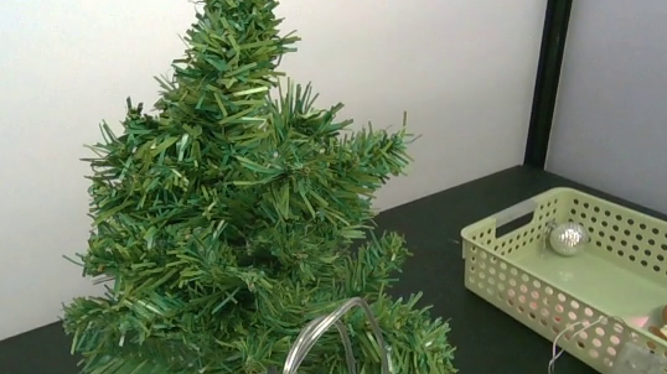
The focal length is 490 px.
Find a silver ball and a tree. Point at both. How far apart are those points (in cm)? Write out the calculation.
Silver ball: pixel (568, 239), depth ≈ 65.9 cm
Tree: pixel (232, 234), depth ≈ 29.7 cm
Gap in the image plane ≈ 42.3 cm
Depth gap = 65.9 - 29.7 = 36.2 cm
Distance = sqrt(gap in the image plane^2 + depth gap^2) = sqrt(42.3^2 + 36.2^2) = 55.7 cm
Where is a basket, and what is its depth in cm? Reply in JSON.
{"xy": [618, 280], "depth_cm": 62.4}
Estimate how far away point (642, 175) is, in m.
0.816
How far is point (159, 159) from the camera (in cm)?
24.8
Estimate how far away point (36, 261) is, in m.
0.670
